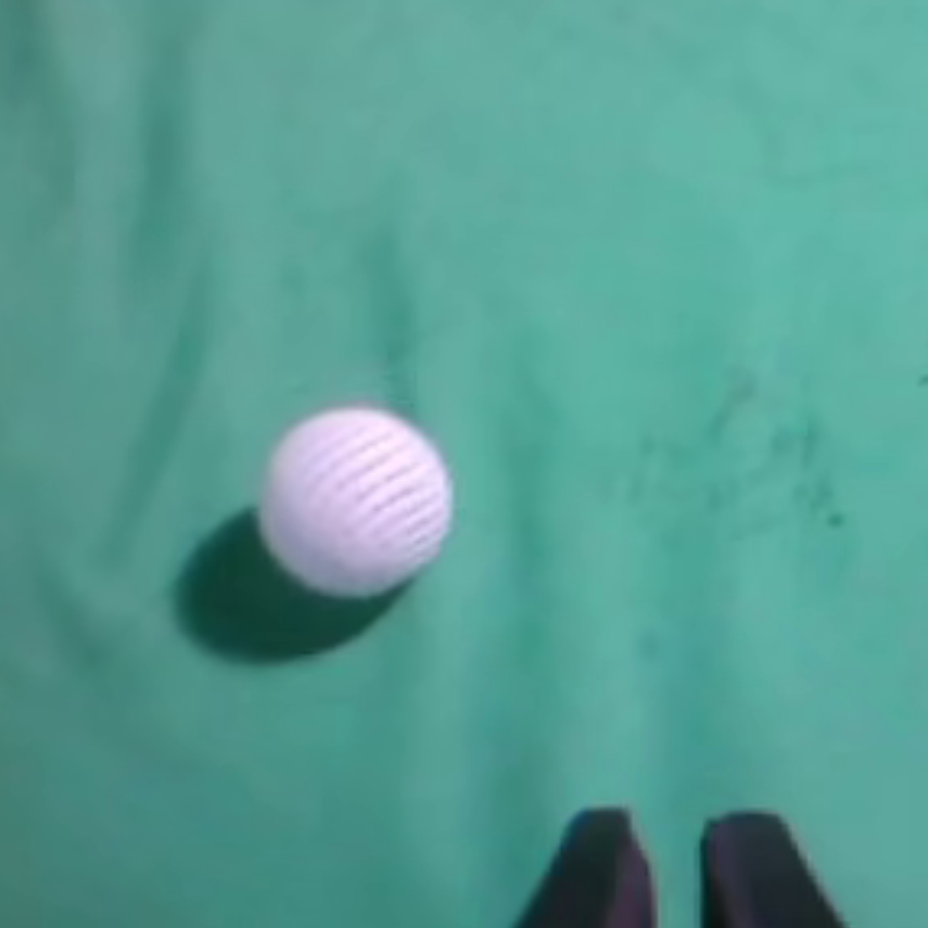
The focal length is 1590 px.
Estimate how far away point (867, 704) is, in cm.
33.7
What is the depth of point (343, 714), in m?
0.338
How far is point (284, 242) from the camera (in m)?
0.397
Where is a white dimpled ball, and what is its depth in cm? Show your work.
Location: (353, 512)
Edges: (354, 408), (354, 597)
Apparent size = 597 - 408 = 189 px
Physical size ≈ 3.9 cm
Distance from the camera = focal length * physical size / apparent size = 1590 * 3.9 / 189 = 32.8 cm
